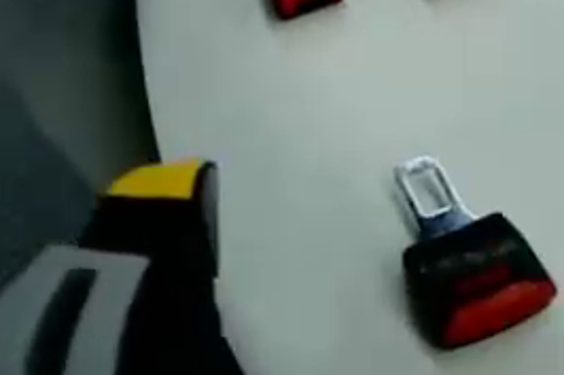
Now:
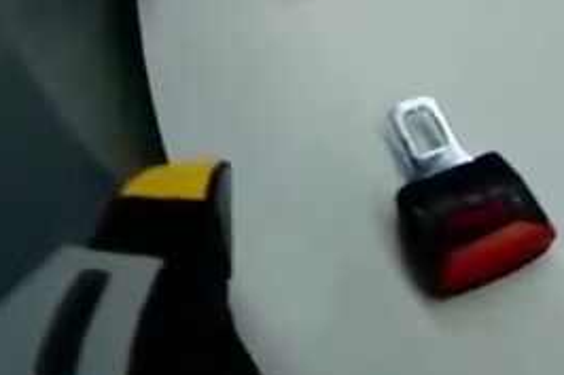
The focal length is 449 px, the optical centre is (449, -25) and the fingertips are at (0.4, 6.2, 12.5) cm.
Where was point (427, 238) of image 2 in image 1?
[433, 294]
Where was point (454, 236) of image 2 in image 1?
[460, 293]
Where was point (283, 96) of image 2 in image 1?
[288, 151]
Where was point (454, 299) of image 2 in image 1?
[459, 351]
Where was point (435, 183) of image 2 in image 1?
[441, 242]
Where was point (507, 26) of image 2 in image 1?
[511, 82]
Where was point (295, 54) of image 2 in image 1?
[300, 107]
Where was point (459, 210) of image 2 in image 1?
[464, 269]
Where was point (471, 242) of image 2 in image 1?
[476, 299]
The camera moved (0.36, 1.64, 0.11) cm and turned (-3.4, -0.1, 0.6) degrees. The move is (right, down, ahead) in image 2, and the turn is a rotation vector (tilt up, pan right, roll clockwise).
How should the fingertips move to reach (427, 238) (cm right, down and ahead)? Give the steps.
Match in image 1: (433, 294)
Lens distortion: too large to triangulate
Estimated depth ≈ 13.5 cm
Right of the camera ≈ -0.8 cm
Down from the camera ≈ 9.0 cm
Offset = (right, down, depth) − fingertips = (-0.8, 9.0, 13.5) − (0.4, 6.2, 12.5) = (-1.2, 2.8, 1.0) cm
Is that point where the fingertips would close? no
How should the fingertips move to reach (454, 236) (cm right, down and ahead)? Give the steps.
Match in image 1: (460, 293)
Lens distortion: too large to triangulate
Estimated depth ≈ 13.3 cm
Right of the camera ≈ 0.2 cm
Down from the camera ≈ 8.8 cm
Offset = (right, down, depth) − fingertips = (0.2, 8.8, 13.3) − (0.4, 6.2, 12.5) = (-0.2, 2.6, 0.8) cm
Is that point where the fingertips would close? no
